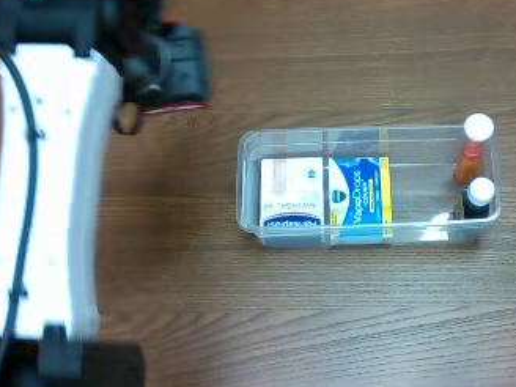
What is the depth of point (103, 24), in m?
0.453
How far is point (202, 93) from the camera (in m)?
0.648
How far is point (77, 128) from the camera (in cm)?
44.4
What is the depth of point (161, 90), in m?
0.638
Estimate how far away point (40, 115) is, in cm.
44.3
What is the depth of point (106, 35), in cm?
45.7
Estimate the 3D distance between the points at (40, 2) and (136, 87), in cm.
14.6
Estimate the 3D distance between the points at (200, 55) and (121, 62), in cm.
17.8
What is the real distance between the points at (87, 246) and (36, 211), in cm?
4.1
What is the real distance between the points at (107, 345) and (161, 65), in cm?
26.0
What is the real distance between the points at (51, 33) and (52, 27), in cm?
0.4
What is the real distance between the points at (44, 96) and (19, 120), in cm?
2.1
